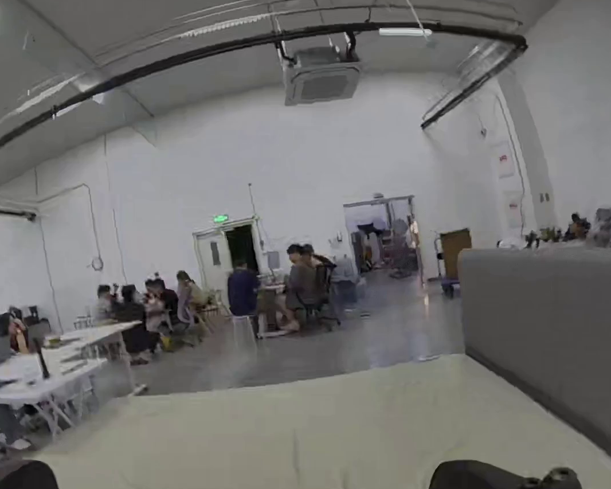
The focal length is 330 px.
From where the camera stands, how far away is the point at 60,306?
7015 millimetres

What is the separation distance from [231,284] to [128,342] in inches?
65.93

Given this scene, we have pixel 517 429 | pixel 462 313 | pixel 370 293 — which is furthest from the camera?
pixel 370 293

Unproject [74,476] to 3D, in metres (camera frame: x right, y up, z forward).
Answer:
(-0.775, -0.781, 0.712)

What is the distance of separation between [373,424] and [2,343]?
8.717 ft

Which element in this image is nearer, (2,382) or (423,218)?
(2,382)

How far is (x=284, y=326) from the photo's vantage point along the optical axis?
4.755 metres

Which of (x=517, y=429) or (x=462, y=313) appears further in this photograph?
(x=462, y=313)

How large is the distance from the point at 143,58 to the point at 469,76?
713.4cm

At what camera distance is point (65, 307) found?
702.4cm

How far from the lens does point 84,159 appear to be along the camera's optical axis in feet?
23.628

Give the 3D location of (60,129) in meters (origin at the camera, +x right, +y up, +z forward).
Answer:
(-5.576, 3.062, 6.033)

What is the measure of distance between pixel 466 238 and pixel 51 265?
9860mm

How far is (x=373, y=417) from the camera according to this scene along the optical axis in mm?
1046

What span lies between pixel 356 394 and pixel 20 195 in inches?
412.77

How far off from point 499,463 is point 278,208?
6998 mm

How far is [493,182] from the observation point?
300.65 inches

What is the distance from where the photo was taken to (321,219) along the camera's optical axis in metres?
7.447

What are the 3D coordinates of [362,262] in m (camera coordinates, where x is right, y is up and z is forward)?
(1.322, -0.396, 7.511)

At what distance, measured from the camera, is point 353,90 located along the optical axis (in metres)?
4.440

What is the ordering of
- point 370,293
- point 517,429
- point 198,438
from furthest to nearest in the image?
1. point 370,293
2. point 198,438
3. point 517,429

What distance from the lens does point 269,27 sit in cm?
491.0

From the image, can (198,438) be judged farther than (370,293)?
No
